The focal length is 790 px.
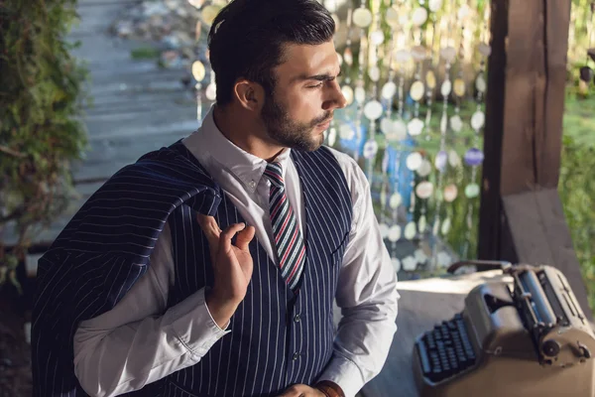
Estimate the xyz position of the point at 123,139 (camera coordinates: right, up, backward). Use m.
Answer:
(-1.10, 0.37, -5.02)

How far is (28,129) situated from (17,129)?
0.04 metres

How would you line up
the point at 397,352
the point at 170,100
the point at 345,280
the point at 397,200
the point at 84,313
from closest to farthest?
the point at 84,313 < the point at 345,280 < the point at 397,352 < the point at 397,200 < the point at 170,100

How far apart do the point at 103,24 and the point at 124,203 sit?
5.82 metres

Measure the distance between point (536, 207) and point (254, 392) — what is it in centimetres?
142

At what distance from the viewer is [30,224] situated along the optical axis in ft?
11.6

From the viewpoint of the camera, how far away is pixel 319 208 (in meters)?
1.51

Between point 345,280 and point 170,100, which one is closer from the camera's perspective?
point 345,280

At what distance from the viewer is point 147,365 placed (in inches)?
50.8

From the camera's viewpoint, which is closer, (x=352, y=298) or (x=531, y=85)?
(x=352, y=298)

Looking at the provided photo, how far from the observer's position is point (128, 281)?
1.27 m

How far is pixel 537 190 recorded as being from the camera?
2547 mm

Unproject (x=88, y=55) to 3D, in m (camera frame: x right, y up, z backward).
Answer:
(-1.62, 1.12, -6.17)

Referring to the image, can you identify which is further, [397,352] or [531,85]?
[531,85]

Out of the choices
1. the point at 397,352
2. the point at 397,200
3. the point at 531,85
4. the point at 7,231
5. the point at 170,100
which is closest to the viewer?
the point at 397,352

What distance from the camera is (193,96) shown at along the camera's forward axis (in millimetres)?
5559

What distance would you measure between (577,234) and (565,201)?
182 millimetres

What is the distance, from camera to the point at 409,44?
3.80 m

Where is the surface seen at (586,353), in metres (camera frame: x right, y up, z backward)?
(0.60, -0.32, -1.65)

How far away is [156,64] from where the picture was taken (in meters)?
6.16

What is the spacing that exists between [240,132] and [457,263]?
811 mm

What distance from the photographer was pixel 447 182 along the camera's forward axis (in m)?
3.96

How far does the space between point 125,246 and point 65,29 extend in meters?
2.28
